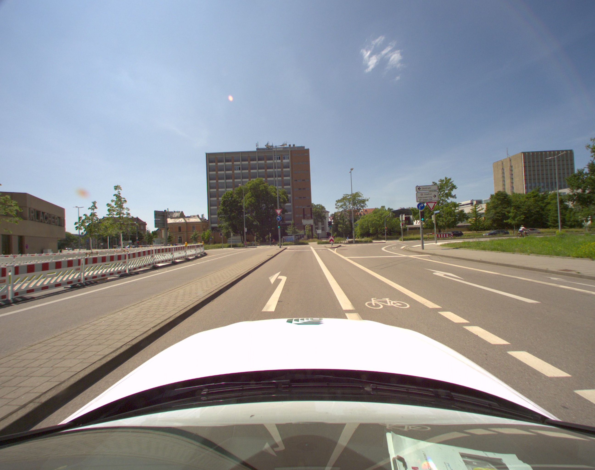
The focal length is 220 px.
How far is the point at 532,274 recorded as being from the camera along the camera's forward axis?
7.77 metres

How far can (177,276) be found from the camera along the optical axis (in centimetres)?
935

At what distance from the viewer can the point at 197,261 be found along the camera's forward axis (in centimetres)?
1650

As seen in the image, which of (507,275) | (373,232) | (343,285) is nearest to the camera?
(343,285)

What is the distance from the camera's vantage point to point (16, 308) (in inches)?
225

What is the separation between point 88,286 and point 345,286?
9643 mm

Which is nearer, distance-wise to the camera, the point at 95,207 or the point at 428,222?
the point at 95,207

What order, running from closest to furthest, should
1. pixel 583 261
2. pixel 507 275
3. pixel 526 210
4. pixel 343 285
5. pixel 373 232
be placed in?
pixel 343 285
pixel 507 275
pixel 583 261
pixel 373 232
pixel 526 210

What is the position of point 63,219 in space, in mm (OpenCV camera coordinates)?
(-36974, -2194, 34581)

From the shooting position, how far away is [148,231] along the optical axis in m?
74.5

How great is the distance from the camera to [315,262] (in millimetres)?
12510

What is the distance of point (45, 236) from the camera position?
28.4m

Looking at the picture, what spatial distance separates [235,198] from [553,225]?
84.2 m

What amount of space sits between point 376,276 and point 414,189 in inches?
512

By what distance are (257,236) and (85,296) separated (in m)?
58.2

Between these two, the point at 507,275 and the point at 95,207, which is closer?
the point at 507,275

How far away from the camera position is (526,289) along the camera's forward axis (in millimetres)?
5772

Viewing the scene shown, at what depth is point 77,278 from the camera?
405 inches

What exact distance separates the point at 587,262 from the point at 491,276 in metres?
4.73

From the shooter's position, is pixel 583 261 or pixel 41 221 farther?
pixel 41 221

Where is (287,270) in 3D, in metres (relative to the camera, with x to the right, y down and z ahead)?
(-0.63, 1.62, 9.81)

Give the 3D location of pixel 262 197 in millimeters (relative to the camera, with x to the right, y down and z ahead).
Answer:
(-11241, -10484, 64606)

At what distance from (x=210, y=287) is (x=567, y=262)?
13.4 m
